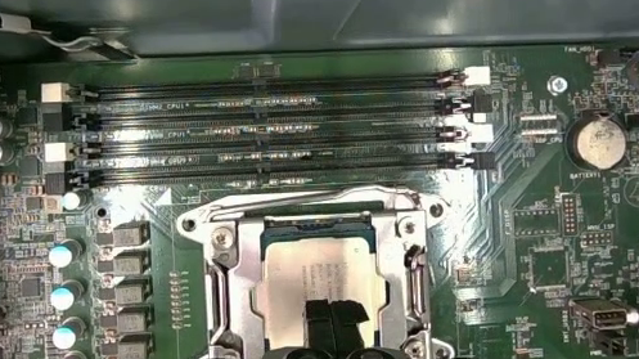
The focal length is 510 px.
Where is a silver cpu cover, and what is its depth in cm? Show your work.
Position in the image: (260, 282)
Edge pixels: (206, 286), (428, 276)
Size in pixels = √((428 - 206)² + (286 - 276)²) = 222 px
Real size ≈ 8.2 cm
Distance from the camera = focal length × real size / size in pixels = 510 × 8.2 / 222 = 18.8 cm
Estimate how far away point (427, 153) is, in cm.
19.6
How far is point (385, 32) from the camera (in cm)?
17.4
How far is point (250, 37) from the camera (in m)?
0.17
